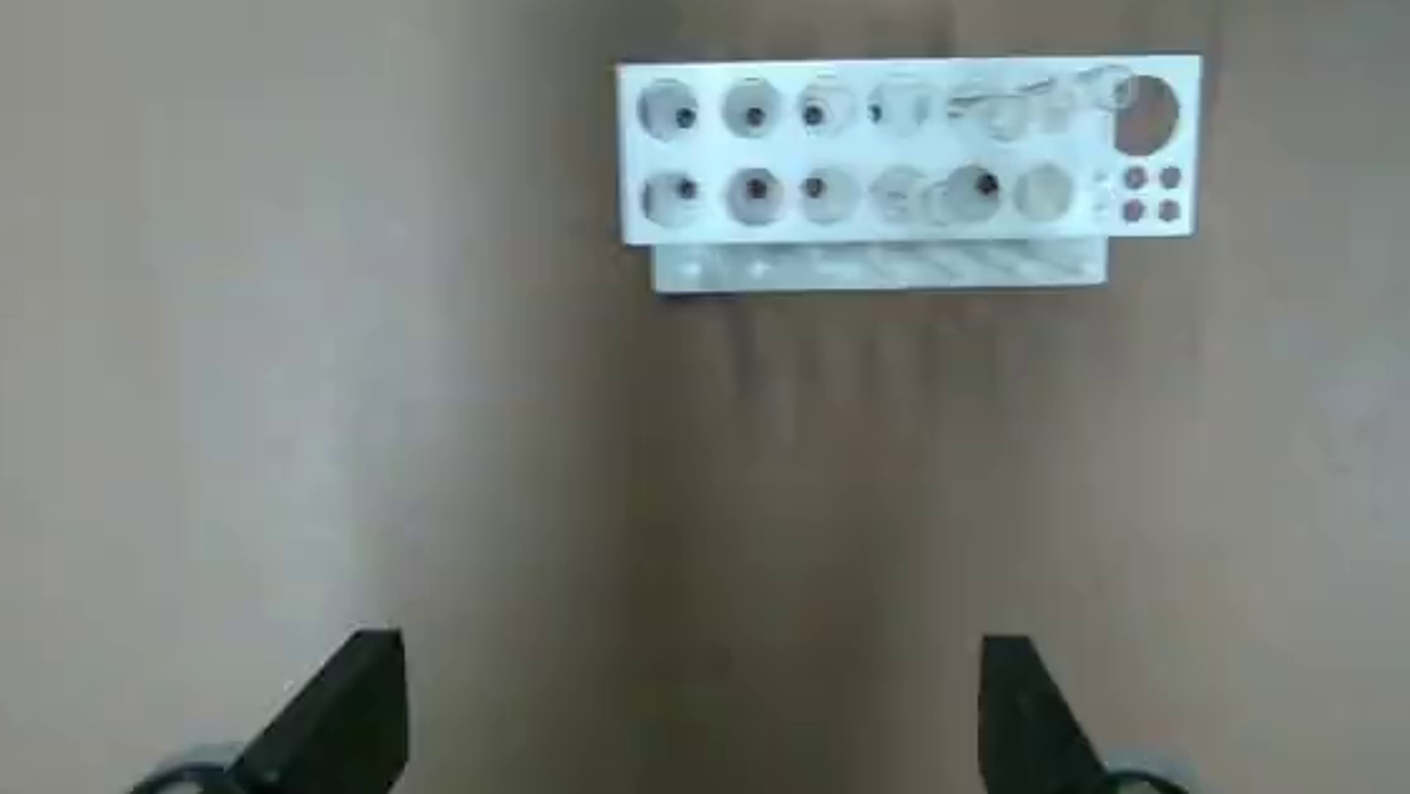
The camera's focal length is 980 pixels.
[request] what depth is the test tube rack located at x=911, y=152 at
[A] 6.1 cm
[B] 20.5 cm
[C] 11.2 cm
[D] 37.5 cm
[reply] D
